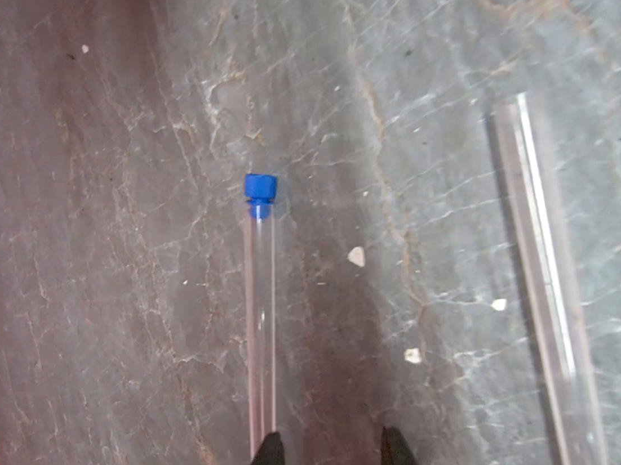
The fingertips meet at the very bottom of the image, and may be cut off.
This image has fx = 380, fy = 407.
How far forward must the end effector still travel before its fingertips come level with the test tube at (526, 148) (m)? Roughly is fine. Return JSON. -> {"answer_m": 0.08}
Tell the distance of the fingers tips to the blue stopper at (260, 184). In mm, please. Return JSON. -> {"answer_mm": 123}
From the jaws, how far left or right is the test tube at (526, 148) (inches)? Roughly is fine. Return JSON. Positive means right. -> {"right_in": 3}
